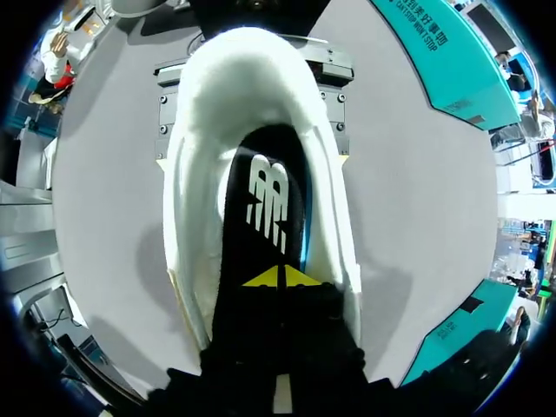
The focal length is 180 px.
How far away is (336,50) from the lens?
8.4cm

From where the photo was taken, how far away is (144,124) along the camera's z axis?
0.138 metres

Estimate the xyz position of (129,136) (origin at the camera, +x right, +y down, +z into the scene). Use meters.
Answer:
(-0.161, -0.067, 0.136)

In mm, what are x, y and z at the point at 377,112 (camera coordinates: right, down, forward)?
(106, -98, 169)

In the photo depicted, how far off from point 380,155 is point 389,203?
5.1 cm

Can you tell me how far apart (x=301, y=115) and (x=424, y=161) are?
21.0cm

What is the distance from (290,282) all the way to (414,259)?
18.5cm

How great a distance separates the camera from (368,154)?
167mm

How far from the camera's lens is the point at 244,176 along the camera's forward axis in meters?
0.108

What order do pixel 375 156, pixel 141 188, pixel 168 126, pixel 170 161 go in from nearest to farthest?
pixel 170 161, pixel 168 126, pixel 141 188, pixel 375 156

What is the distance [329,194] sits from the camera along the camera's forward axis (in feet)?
0.225

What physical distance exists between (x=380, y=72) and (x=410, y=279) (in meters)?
0.270

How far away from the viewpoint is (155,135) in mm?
140

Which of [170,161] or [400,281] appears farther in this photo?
[400,281]

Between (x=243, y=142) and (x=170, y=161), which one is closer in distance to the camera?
(x=170, y=161)

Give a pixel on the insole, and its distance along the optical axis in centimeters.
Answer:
[265, 195], 10.9 centimeters

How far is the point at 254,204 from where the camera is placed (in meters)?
0.109

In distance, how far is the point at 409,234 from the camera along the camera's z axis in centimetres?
17.4
